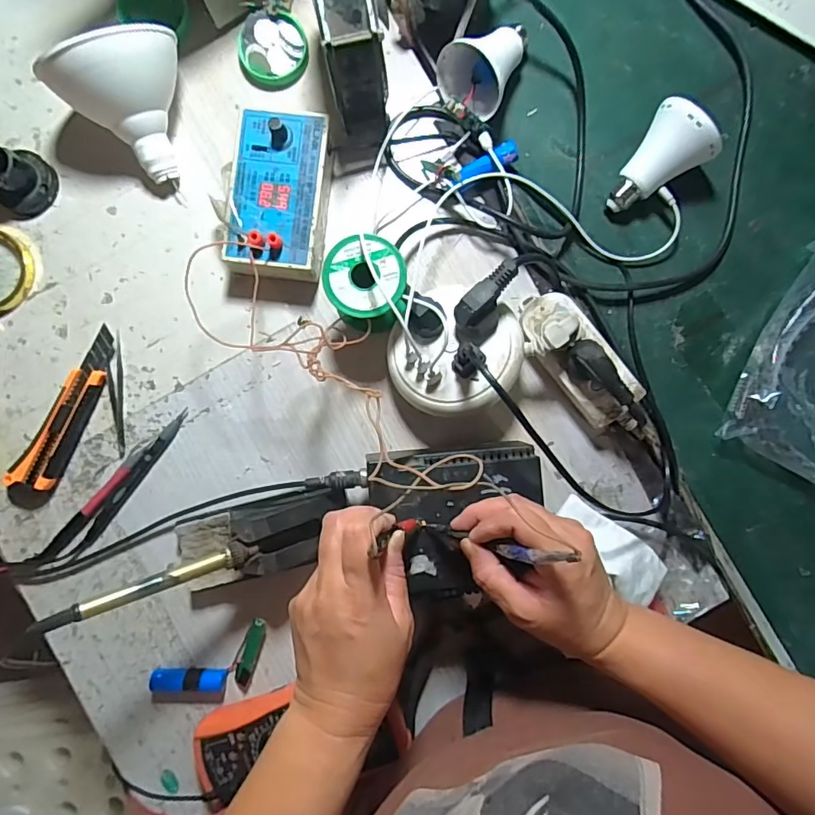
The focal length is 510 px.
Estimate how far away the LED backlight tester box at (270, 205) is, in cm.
45.8
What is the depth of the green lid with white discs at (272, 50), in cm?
47.6
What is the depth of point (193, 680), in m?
0.458
